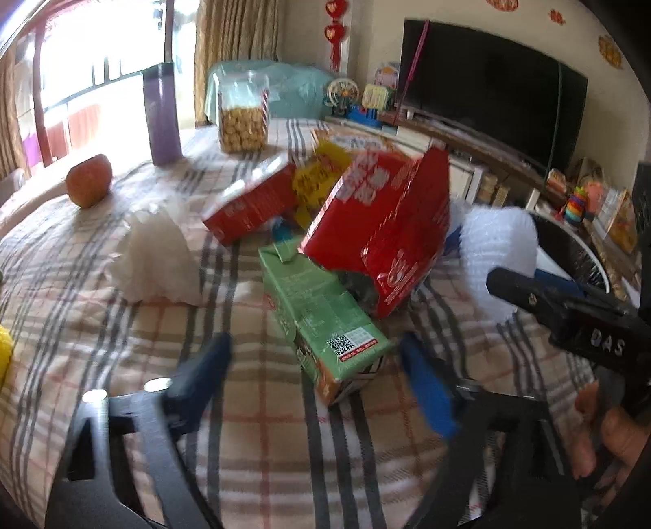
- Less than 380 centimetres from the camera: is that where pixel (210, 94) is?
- yes
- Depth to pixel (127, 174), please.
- 34.5 centimetres
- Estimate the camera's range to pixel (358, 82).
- 164.5 centimetres
